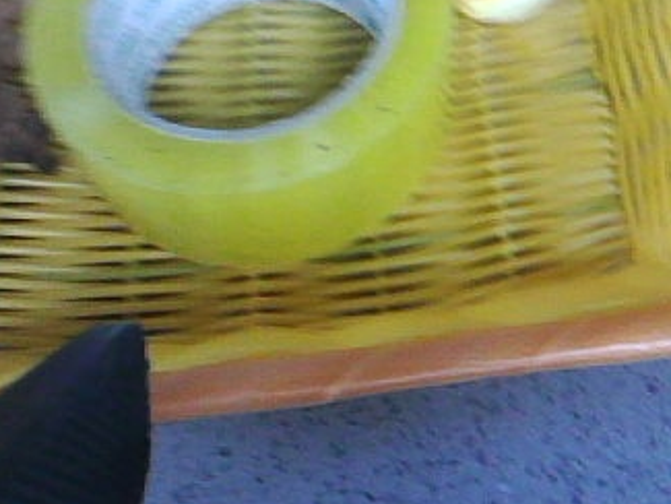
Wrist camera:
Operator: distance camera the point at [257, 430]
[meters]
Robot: 0.273 metres, roughly.
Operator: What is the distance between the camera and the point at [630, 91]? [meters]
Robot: That's 0.282 metres.
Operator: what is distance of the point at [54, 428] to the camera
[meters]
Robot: Estimated at 0.094 metres.
